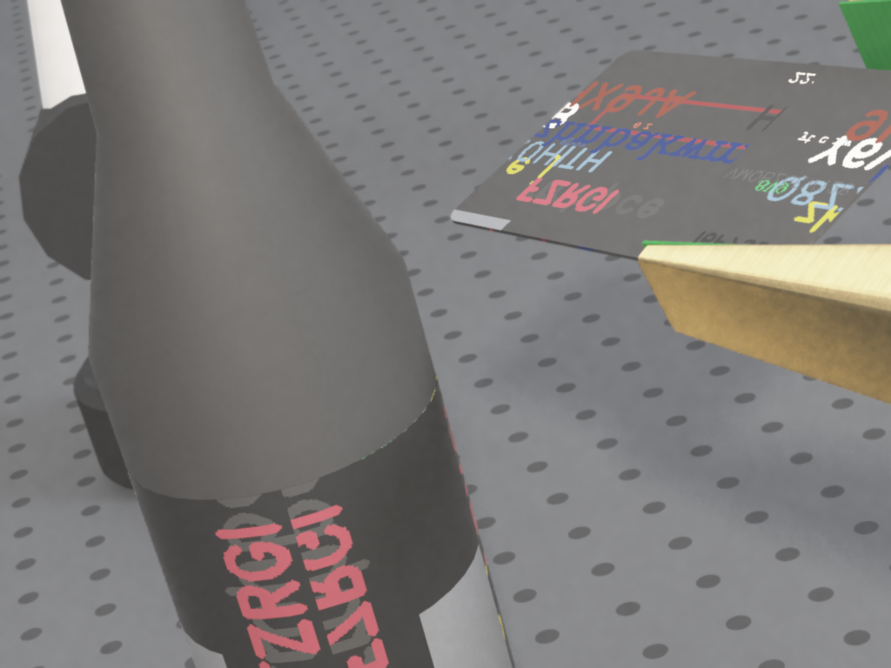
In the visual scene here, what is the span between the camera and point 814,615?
1.586ft

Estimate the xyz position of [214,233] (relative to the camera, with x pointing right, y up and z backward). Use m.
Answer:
(-0.039, 0.017, -0.342)

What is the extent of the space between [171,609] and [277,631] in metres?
0.200

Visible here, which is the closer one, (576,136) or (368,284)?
(368,284)

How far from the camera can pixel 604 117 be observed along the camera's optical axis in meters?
0.386

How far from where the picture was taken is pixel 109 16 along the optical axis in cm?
33.4

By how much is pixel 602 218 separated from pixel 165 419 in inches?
3.29

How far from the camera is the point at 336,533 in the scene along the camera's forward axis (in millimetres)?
358

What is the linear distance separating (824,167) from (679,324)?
1.42 inches

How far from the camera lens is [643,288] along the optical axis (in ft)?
2.221

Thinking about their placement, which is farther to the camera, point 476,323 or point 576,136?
point 476,323

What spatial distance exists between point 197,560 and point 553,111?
0.524 meters

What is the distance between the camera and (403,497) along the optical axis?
0.363 metres

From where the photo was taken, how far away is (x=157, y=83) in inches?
13.29

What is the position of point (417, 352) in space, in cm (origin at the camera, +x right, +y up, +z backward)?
(-0.5, -0.3, -36.6)

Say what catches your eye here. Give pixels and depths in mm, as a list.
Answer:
- card (694,156): 359 mm

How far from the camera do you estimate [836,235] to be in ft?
2.225

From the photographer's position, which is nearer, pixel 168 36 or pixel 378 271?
pixel 168 36
